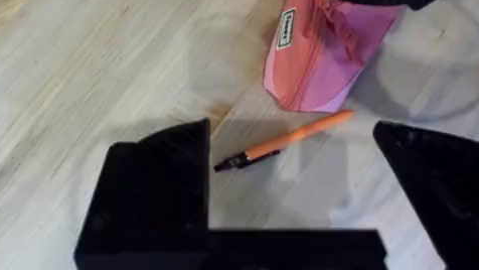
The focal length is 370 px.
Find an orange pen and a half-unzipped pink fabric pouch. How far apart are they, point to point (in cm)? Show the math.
Orange pen: at (268, 148), depth ≈ 34.8 cm
Half-unzipped pink fabric pouch: at (330, 32), depth ≈ 28.6 cm
Gap in the image plane ≈ 10.6 cm
Depth gap = 34.8 − 28.6 = 6.2 cm
Total distance = √(gap in the image plane² + depth gap²) = √(10.6² + 6.2²) = 12.3 cm
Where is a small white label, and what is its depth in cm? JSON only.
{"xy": [286, 27], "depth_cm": 33.2}
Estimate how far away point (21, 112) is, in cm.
35.3
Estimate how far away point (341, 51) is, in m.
0.304
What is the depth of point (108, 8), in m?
0.371
